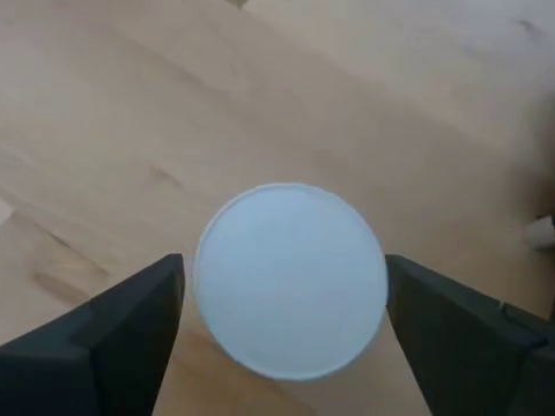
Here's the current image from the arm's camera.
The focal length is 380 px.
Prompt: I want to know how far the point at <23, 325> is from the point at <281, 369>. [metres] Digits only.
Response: 0.101

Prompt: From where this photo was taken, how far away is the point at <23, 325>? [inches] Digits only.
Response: 4.9

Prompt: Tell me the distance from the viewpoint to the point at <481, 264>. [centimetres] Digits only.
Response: 15.1

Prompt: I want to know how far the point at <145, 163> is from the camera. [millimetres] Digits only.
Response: 150

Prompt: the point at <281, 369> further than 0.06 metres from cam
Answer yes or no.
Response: yes

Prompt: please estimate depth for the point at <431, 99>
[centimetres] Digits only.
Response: 17.5

